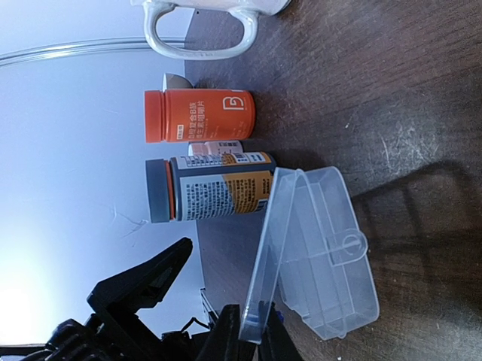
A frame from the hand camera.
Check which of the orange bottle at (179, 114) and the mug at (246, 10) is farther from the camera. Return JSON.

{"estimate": "orange bottle"}

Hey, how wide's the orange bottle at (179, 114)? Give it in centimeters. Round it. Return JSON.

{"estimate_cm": 5}

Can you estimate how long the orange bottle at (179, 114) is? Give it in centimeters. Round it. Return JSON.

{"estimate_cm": 10}

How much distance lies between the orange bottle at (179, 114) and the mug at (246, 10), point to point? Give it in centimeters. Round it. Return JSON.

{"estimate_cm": 11}

